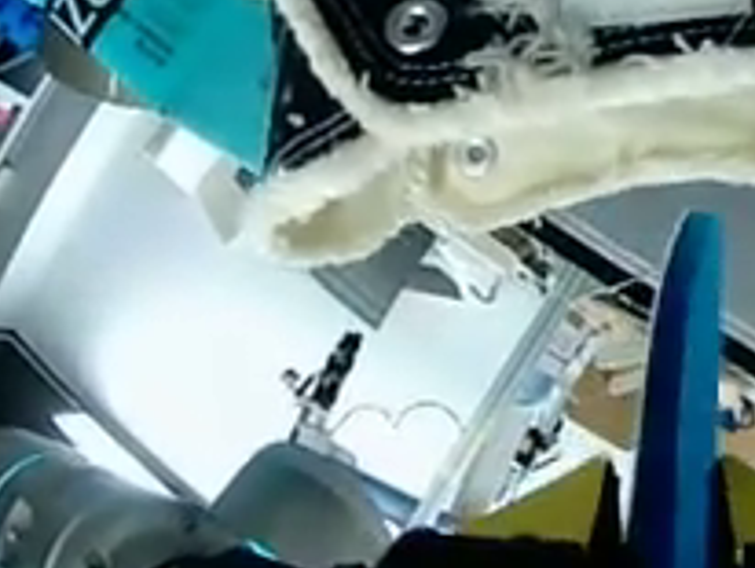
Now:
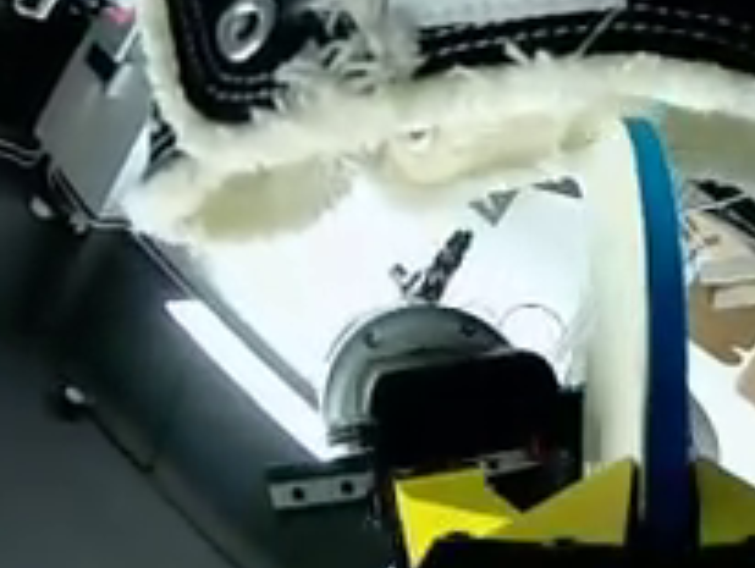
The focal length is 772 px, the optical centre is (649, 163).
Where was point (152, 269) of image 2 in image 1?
[38, 382]
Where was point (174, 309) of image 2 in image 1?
[62, 423]
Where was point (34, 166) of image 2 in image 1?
out of view
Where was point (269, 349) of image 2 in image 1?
[160, 466]
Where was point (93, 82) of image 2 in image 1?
out of view
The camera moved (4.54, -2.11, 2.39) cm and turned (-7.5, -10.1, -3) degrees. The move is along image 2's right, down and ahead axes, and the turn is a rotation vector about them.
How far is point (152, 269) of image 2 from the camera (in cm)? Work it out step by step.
Same point in image 1: (38, 382)
Lens distortion: too large to triangulate
Depth ≈ 291.3 cm
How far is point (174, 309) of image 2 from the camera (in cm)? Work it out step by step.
Same point in image 1: (62, 423)
Lens distortion: too large to triangulate
Depth ≈ 287.1 cm
